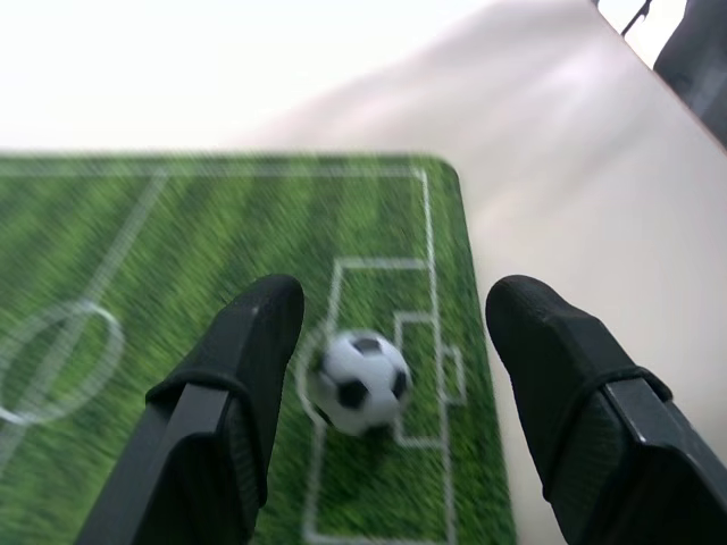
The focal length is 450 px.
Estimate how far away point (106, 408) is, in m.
0.110
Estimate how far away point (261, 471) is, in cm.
7.6
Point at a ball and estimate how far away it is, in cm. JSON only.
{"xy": [359, 385], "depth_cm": 9.9}
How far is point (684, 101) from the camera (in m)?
0.200
